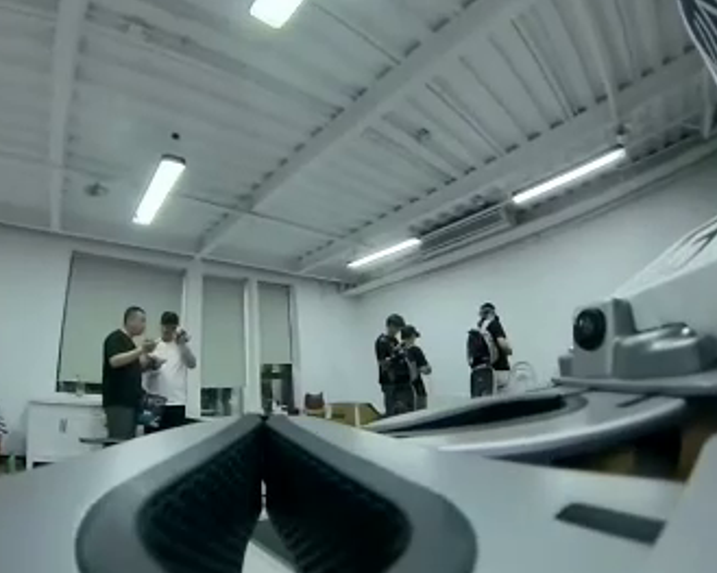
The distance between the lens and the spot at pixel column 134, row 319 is 8 feet.
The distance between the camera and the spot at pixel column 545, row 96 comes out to 8 feet.
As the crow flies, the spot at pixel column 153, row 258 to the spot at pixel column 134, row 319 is 5 feet.
